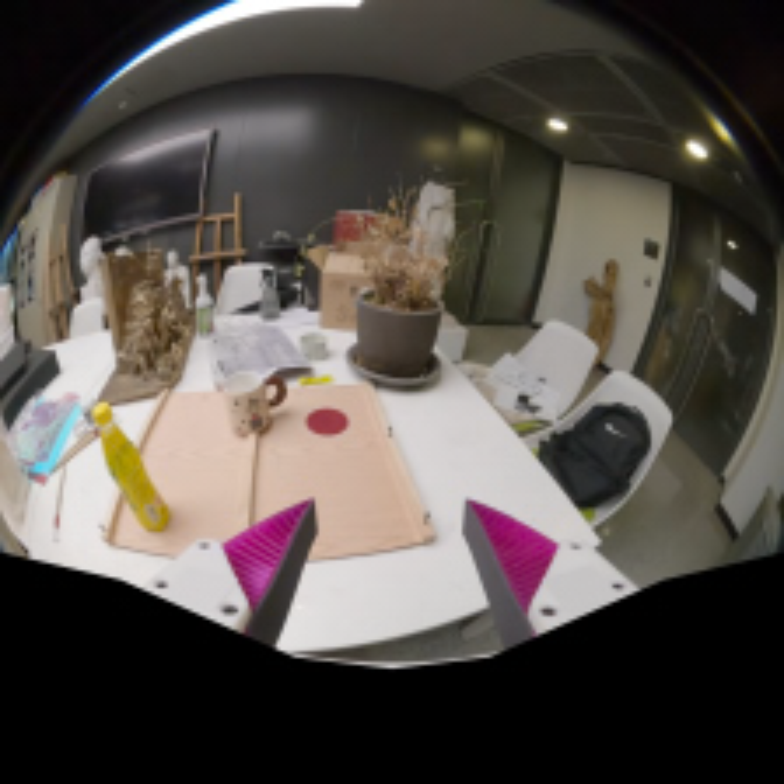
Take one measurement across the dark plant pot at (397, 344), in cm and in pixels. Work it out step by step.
Actual size: about 18.9 cm
Edge pixels: (359, 332), (431, 346)
Apparent size = sqrt((431 - 359)^2 + (346 - 332)^2) = 73 px
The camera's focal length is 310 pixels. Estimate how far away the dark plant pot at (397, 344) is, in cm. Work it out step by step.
Distance = focal length * actual size / apparent size = 310 * 18.9 / 73 = 80.3 cm
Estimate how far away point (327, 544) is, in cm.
40.6
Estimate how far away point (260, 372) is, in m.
0.753
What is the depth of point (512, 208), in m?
2.992
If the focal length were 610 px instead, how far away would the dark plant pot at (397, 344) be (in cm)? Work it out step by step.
Distance = focal length * actual size / apparent size = 610 * 18.9 / 73 = 157.9 cm
